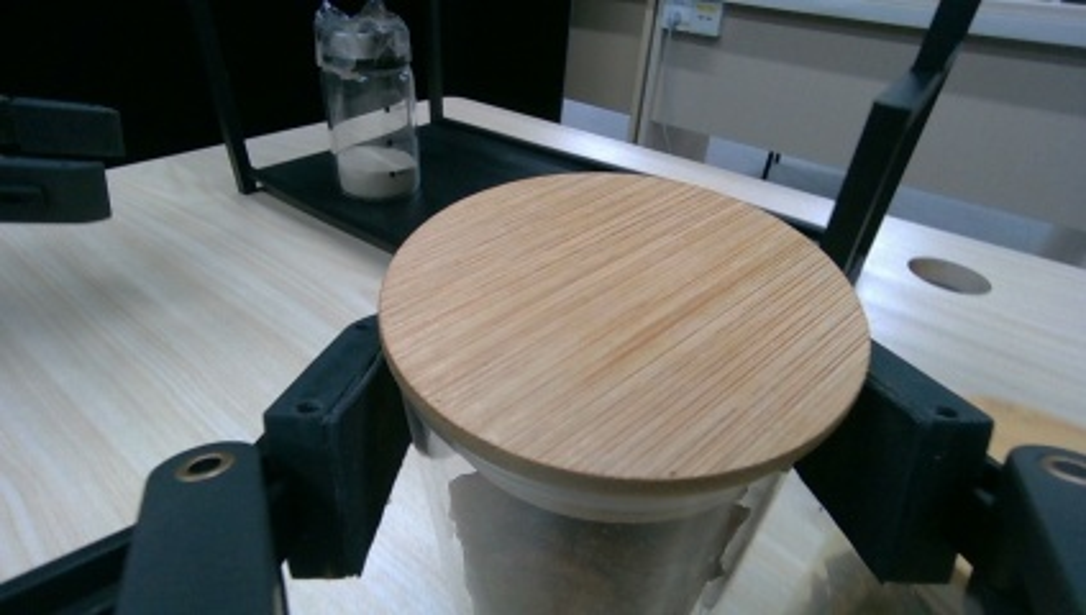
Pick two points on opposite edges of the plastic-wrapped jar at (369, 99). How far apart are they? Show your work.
True size ≈ 5.6 cm
Edges: (325, 104), (414, 94)
Size in the image = sqrt((414 - 325)^2 + (104 - 94)^2) = 90 px
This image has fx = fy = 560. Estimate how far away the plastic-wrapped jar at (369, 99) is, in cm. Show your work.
Depth = focal length * true size / size in the image = 560 * 5.6 / 90 = 34.8 cm
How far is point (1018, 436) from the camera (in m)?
0.125
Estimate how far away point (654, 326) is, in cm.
6.9
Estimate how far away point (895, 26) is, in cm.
129.5
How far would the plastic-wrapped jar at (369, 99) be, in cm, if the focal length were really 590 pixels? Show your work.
Depth = focal length * true size / size in the image = 590 * 5.6 / 90 = 36.7 cm
